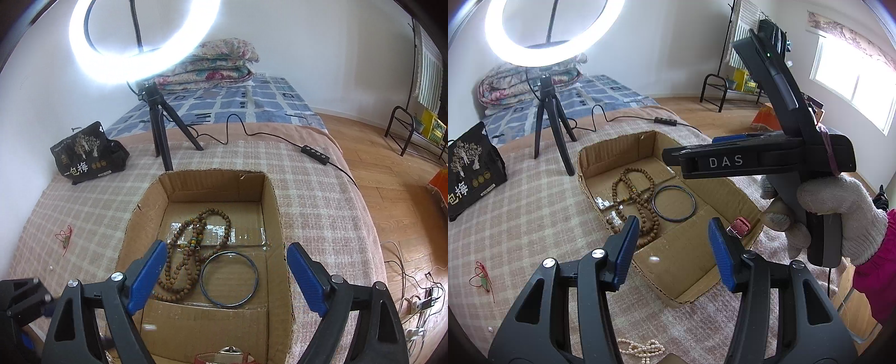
[request] Depth to the open cardboard box seen at 213,176, please.
(A) 17.0 inches
(B) 9.5 inches
(C) 30.2 inches
[reply] B
[request] Let me know whether the black bag seen at 86,152 is farther from the camera than 6 inches.
(A) No
(B) Yes
[reply] B
[request] Given pixel 223,174 and pixel 339,106, return the one closer to the camera.
(A) pixel 339,106
(B) pixel 223,174
[reply] B
[request] Of pixel 325,252 and pixel 354,96, which sits deeper in the scene?
(A) pixel 325,252
(B) pixel 354,96
[reply] B
[request] How far away does pixel 310,208 sit from the point where this was shot?
(A) 47.1 inches
(B) 21.6 inches
(C) 9.9 inches
[reply] C
[request] Does pixel 320,92 lie beyond 27 inches of the camera?
(A) Yes
(B) No
[reply] A
[request] Now find how far the black bag seen at 86,152 is from the open cardboard box seen at 213,176.
(A) 13.8 inches
(B) 9.3 inches
[reply] A
